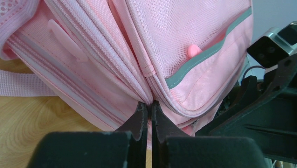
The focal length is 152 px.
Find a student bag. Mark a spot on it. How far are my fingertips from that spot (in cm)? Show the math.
Where the fingertips would meet: pixel (149, 103), depth ≈ 14.9 cm
Student bag: pixel (210, 69), depth ≈ 16.6 cm
Forward = object depth - fingertip depth = 16.6 - 14.9 = 1.7 cm
Right of the fingertips ≈ 6.6 cm
Down from the fingertips ≈ -3.4 cm
Total distance = sqrt(forward^2 + right^2 + down^2) = sqrt(1.7^2 + 6.6^2 + (-3.4)^2) = 7.6 cm
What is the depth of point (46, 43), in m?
0.113
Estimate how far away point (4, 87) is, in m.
0.149
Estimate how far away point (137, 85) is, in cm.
10.9
